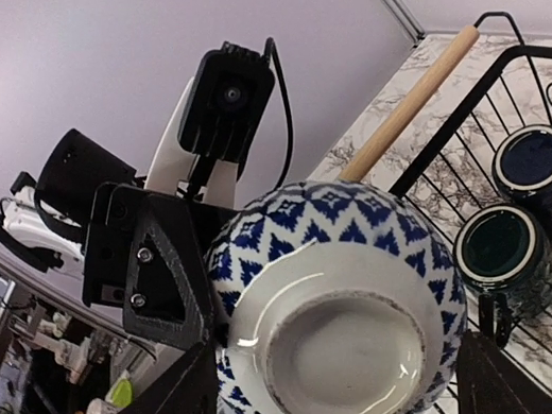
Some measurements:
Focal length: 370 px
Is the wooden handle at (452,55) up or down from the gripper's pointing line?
It's up in the gripper's frame.
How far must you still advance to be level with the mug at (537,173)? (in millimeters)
Around 190 mm forward.
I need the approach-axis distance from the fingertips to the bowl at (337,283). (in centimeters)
1.3 cm along the approach axis.
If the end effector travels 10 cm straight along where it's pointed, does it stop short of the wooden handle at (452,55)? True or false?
True
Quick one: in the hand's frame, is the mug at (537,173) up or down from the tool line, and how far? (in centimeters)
You'd move 3.3 cm down.
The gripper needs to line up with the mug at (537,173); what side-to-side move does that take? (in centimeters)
Estimate: 17.8 cm right.
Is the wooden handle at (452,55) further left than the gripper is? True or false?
False
